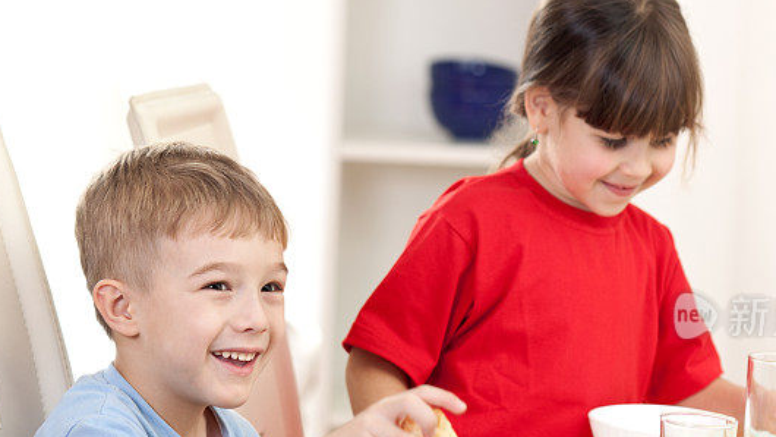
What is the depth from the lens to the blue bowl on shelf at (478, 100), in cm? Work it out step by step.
Opposite edges: (428, 82), (516, 82)
Real span across the view ≈ 16.2 cm
Apparent span = 516 − 428 = 88 px
Focal length ≈ 2260 px
Distance from the camera = focal length × real span ÷ apparent span = 2260 × 16.2 ÷ 88 = 416.0 cm
